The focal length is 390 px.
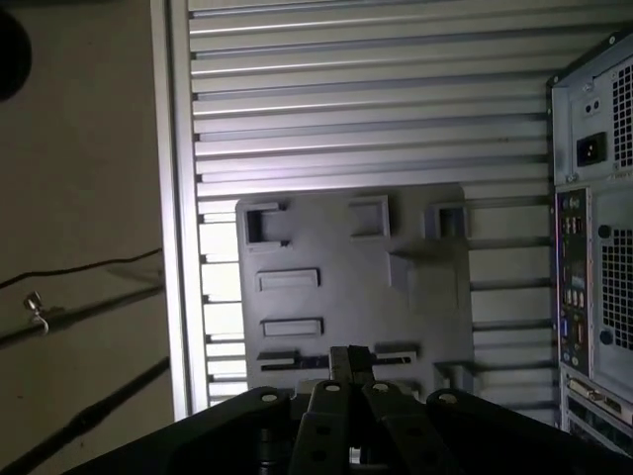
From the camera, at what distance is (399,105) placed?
37.2cm

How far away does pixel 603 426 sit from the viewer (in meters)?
0.305

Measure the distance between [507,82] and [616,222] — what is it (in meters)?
0.164

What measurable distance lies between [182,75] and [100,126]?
995 mm

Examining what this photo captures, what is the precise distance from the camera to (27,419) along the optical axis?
122.8 centimetres

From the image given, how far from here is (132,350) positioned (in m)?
1.205

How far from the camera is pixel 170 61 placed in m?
0.382

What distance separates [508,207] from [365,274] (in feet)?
0.495

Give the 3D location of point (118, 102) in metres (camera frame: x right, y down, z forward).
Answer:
(-0.611, -0.428, 1.190)

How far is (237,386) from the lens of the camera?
384mm

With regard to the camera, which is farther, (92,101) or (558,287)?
(92,101)

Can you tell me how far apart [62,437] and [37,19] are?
1256mm

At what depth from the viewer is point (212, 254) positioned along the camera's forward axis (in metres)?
0.385

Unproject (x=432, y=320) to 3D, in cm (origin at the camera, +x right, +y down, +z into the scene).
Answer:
(11.0, 7.4, 37.0)

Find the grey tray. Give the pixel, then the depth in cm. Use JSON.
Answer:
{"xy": [435, 297], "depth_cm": 36.9}

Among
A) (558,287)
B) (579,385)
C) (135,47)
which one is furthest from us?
(135,47)

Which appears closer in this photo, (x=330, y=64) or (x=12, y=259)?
(x=330, y=64)

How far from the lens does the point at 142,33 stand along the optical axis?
1.180 m
